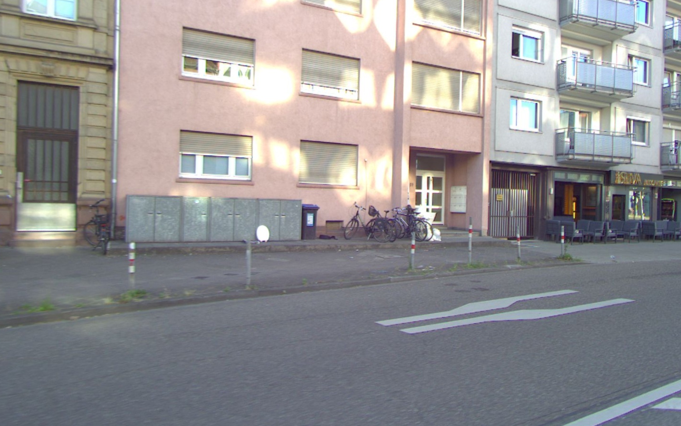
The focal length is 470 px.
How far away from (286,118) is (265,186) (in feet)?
7.19

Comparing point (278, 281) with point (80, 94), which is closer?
point (278, 281)

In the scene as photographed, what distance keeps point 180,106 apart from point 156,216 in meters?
3.22

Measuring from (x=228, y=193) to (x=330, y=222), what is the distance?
3.97 metres

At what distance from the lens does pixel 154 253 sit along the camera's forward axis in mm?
11366

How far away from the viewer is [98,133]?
489 inches

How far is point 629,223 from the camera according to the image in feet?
69.6

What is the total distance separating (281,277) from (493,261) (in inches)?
237

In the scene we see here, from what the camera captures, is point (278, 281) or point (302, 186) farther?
point (302, 186)

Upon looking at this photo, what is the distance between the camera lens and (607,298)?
799cm

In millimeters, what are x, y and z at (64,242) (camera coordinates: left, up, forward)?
(6985, -709, 11865)

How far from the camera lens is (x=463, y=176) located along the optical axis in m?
19.1

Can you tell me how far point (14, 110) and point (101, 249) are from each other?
14.1 feet

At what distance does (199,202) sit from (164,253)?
206cm

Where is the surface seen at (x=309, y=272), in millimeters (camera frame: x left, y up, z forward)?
(626, -1156, 9466)

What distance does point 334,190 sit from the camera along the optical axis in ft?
51.9

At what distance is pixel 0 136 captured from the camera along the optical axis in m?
11.5

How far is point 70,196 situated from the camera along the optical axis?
12.5 meters

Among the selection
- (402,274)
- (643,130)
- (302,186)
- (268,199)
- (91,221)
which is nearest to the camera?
(402,274)

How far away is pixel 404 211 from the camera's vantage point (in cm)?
1565

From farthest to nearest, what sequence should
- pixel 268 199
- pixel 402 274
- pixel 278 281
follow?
pixel 268 199 > pixel 402 274 > pixel 278 281

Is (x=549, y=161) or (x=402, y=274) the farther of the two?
(x=549, y=161)

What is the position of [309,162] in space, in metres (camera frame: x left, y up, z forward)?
(1.05, 1.62, 15.52)
